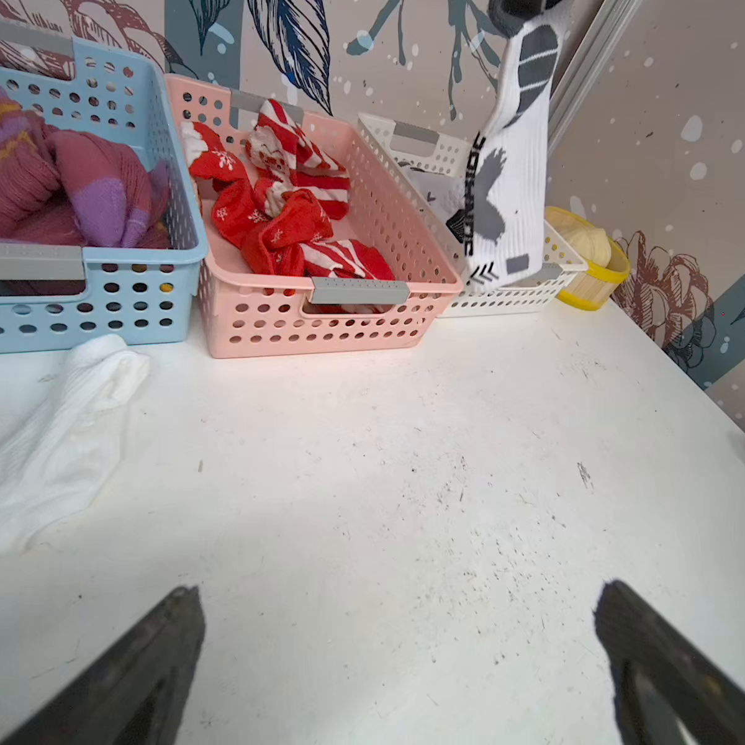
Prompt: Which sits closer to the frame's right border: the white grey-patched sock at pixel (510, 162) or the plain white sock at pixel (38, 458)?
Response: the white grey-patched sock

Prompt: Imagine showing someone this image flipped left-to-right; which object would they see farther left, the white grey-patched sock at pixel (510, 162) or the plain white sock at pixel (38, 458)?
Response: the white grey-patched sock

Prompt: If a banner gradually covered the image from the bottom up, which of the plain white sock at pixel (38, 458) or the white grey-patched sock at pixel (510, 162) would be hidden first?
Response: the plain white sock

